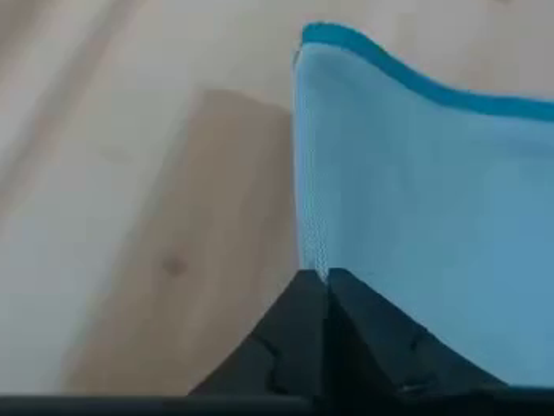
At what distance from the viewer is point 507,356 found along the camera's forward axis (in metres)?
0.133

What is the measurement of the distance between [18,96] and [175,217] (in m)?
0.062

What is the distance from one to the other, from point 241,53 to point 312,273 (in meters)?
0.090

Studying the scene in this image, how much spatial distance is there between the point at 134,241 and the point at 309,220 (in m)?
0.047

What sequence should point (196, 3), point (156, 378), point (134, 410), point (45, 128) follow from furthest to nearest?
point (196, 3) > point (45, 128) > point (156, 378) > point (134, 410)

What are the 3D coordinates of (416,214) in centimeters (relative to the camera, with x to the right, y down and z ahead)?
(3.9, 0.2, 14.6)

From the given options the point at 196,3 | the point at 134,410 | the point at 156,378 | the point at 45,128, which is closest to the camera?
the point at 134,410

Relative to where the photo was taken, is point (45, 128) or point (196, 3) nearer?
point (45, 128)

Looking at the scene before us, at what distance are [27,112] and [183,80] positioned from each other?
0.047m

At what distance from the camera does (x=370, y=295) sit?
9.2 centimetres

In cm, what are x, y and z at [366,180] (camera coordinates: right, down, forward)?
(2.5, -0.8, 14.7)

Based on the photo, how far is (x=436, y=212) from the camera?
0.147 metres

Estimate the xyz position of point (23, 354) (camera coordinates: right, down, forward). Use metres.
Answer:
(-0.061, 0.035, 0.124)

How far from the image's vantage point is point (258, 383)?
0.201 feet

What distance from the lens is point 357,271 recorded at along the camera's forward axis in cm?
13.7

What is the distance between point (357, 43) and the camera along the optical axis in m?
0.160

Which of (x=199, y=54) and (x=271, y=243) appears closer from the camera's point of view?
(x=271, y=243)

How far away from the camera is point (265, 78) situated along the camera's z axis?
16.3cm

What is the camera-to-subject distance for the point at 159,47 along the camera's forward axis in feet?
0.539

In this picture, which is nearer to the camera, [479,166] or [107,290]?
[107,290]

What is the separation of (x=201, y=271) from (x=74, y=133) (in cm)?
5.6

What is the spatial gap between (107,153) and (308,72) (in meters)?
0.064

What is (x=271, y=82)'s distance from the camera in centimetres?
16.2
